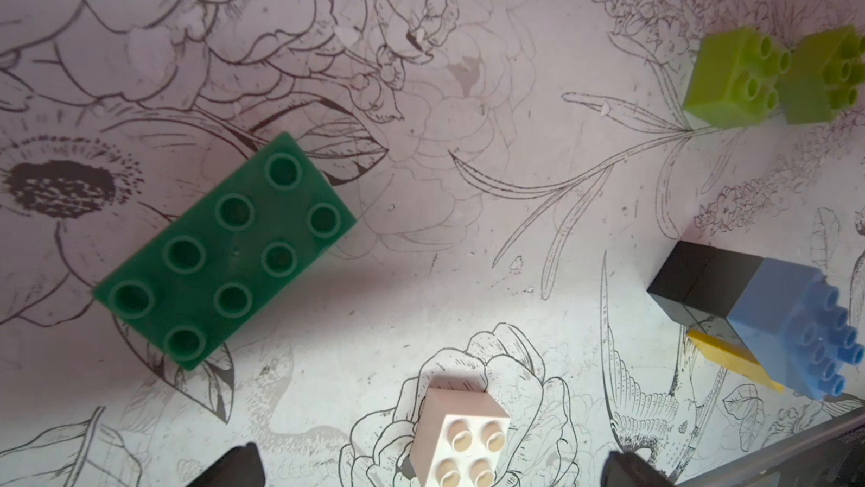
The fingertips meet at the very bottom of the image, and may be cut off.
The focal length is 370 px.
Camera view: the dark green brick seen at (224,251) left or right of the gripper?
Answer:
Left.
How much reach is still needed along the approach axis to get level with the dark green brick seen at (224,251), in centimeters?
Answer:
Approximately 2.7 cm.
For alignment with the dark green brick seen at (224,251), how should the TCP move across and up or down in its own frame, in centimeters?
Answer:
5.7 cm to the left, 4.7 cm up.
